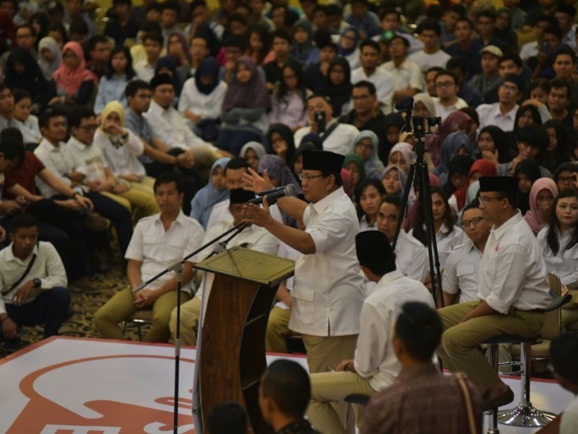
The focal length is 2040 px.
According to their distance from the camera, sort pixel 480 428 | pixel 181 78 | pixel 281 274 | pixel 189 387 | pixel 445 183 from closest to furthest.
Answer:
pixel 480 428
pixel 281 274
pixel 189 387
pixel 445 183
pixel 181 78

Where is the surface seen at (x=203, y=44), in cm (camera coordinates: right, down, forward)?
(-92, -186, 2201)

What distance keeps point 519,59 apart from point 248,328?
1055cm

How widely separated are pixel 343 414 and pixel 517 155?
710 centimetres

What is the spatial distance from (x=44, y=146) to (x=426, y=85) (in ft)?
17.9

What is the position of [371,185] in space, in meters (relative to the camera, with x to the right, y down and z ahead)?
(0.57, -0.22, 14.18)

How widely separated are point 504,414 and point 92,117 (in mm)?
7374

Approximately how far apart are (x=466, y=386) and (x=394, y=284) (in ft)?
6.94

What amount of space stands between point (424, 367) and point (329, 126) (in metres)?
11.7

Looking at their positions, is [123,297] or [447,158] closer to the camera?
[123,297]

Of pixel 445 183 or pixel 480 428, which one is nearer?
pixel 480 428

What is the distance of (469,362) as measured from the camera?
10091 millimetres

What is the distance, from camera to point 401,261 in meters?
13.2

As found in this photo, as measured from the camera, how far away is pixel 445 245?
1385cm

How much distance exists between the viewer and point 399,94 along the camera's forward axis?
68.1 feet

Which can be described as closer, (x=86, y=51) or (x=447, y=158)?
(x=447, y=158)

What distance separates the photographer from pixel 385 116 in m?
18.2

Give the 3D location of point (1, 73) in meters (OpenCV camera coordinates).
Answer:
(-2.84, -1.41, 20.15)

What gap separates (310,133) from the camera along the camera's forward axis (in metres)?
17.7

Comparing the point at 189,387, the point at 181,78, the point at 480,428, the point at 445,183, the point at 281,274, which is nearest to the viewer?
the point at 480,428

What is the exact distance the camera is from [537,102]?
17341 mm

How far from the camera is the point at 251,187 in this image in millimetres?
9852

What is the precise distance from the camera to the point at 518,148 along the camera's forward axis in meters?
16.4
